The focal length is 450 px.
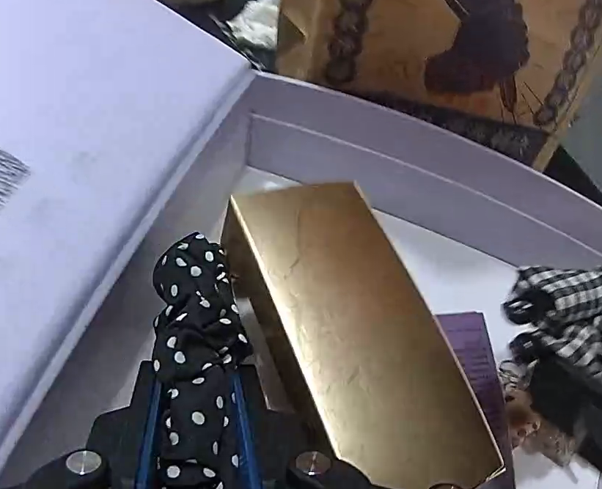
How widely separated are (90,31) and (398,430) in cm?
16.0

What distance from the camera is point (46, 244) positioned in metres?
0.104

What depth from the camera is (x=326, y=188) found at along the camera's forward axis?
0.140 metres

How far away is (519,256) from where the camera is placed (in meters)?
0.209

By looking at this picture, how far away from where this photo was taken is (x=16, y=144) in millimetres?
108

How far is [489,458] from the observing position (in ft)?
0.316

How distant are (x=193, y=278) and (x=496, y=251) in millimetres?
156

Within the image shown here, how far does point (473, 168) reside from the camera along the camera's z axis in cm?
18.5

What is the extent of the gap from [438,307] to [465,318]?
0.83 inches

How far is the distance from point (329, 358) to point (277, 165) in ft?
0.422

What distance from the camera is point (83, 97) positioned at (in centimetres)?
12.6

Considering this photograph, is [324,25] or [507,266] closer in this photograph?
[324,25]

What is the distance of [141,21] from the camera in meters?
0.154

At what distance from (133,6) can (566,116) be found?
0.215 metres

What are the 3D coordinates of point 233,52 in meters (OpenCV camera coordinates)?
(-0.025, -0.081, 0.176)

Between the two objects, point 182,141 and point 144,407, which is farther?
point 182,141

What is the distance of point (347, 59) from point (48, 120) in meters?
0.121

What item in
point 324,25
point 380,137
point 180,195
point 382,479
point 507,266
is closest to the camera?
point 382,479

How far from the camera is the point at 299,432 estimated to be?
0.093 meters

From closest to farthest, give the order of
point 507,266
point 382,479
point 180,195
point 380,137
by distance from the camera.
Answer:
point 382,479 → point 180,195 → point 380,137 → point 507,266

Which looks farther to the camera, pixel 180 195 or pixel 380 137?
pixel 380 137

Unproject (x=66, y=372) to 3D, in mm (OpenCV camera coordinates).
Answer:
(-61, 34, 103)

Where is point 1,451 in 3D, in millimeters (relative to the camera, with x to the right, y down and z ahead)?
(-68, 50, 80)
